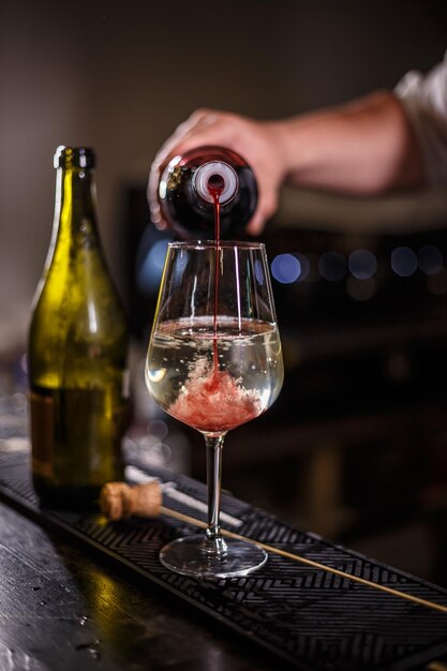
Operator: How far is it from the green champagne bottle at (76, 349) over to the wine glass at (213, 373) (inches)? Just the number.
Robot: 7.4
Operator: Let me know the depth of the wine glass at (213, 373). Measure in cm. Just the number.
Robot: 88.2
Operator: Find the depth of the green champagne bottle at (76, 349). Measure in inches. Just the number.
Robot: 40.7
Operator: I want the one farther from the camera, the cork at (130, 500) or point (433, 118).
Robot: point (433, 118)
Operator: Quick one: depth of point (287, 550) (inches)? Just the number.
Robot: 36.3
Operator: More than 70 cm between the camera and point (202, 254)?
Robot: yes
